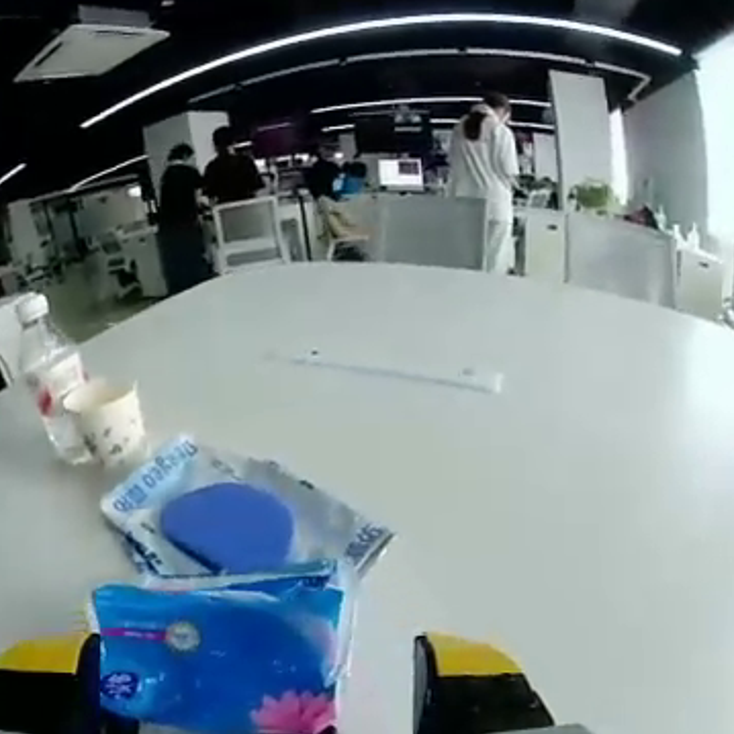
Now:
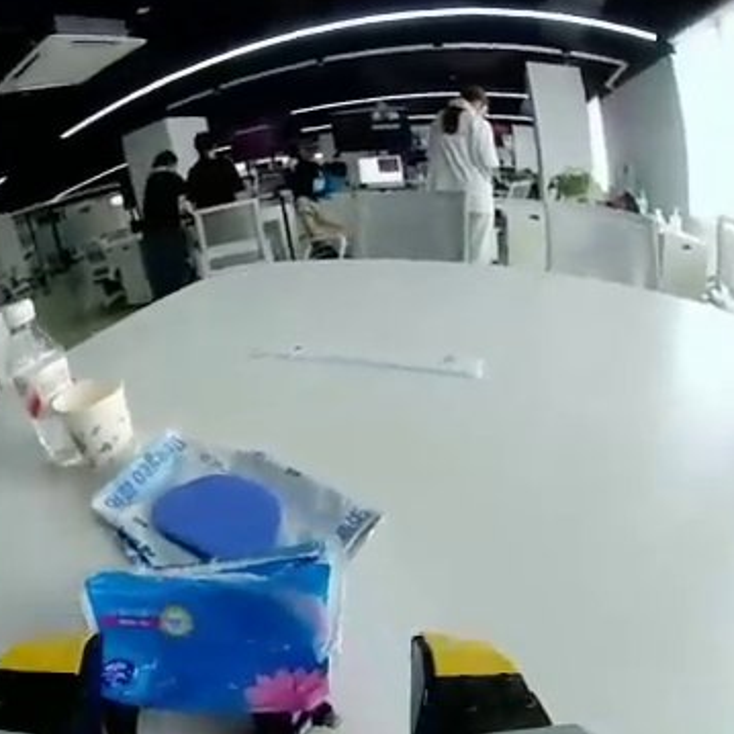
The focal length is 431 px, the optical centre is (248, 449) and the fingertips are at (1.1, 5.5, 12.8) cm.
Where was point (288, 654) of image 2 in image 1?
[294, 676]
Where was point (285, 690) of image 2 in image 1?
[291, 713]
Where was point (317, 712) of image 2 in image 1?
out of view
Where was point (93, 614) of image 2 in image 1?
[97, 621]
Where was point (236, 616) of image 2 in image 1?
[243, 634]
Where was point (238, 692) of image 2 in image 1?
[244, 713]
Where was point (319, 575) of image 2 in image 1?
[331, 600]
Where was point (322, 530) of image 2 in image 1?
[334, 547]
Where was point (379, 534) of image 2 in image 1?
[391, 552]
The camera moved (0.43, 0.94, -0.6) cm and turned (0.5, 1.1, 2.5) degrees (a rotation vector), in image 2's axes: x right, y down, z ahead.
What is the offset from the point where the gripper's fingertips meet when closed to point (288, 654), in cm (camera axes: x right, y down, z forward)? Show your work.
Same point in image 1: (294, 676)
Lens distortion: too large to triangulate
Depth ≈ 17.4 cm
Right of the camera ≈ 1.7 cm
Down from the camera ≈ 9.0 cm
From the fingertips = (right, down, depth) - fingertips = (1.7, 9.0, 17.4) - (1.1, 5.5, 12.8) = (0.6, 3.5, 4.6) cm
Between the fingers? no
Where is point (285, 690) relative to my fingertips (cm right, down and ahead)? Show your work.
Same point in image 1: (291, 713)
Lens distortion: too large to triangulate
Depth ≈ 15.9 cm
Right of the camera ≈ 1.5 cm
Down from the camera ≈ 10.0 cm
From the fingertips = (right, down, depth) - fingertips = (1.5, 10.0, 15.9) - (1.1, 5.5, 12.8) = (0.4, 4.5, 3.1) cm
Between the fingers? no
